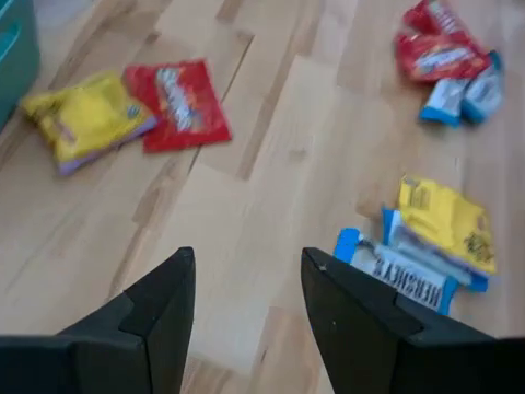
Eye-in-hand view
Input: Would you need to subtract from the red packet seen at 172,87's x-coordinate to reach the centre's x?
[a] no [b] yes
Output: a
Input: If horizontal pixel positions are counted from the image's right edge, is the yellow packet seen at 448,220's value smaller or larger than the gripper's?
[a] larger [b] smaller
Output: b
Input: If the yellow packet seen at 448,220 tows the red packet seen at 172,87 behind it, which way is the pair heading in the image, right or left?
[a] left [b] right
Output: b
